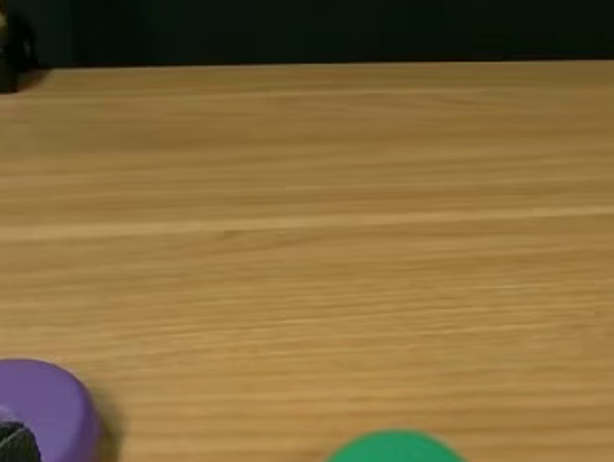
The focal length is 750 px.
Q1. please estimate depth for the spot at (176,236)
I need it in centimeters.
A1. Roughly 41.2 centimeters.

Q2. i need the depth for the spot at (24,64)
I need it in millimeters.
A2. Roughly 606 millimeters.

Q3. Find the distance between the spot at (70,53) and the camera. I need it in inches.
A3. Roughly 28.4 inches.

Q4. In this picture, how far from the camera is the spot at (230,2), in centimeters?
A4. Roughly 68.2 centimeters.

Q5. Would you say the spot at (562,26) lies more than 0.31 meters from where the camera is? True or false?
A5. True.

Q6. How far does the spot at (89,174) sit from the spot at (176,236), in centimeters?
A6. Roughly 9.4 centimeters.

